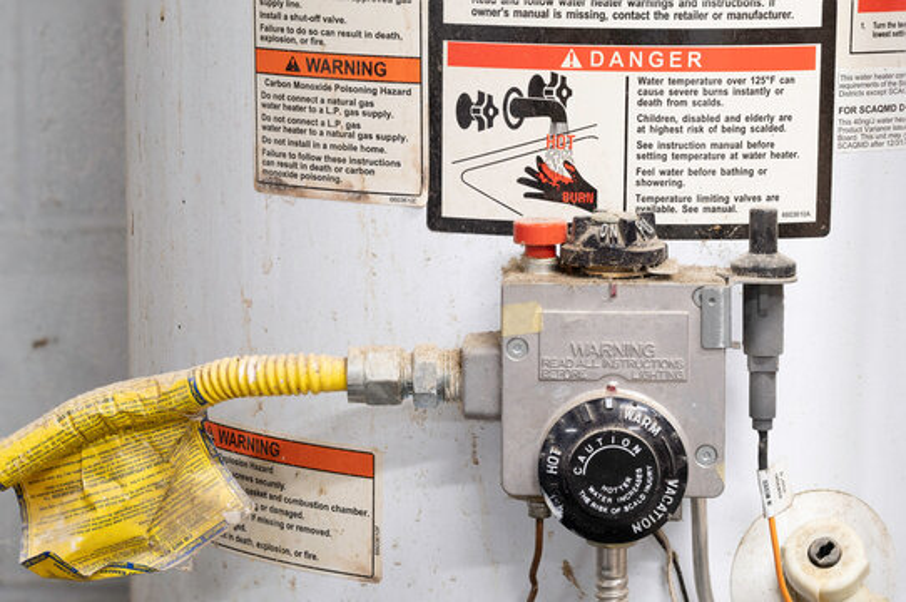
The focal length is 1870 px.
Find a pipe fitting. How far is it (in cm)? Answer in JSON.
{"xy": [403, 375], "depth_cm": 84.1}
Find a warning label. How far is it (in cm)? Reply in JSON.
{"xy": [305, 502], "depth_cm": 90.2}
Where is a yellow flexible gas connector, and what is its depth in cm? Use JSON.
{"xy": [269, 377], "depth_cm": 83.9}
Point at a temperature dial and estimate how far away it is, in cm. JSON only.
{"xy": [612, 470], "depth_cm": 79.7}
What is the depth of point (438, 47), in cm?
84.1
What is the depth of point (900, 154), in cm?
86.4
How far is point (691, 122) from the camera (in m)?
0.833
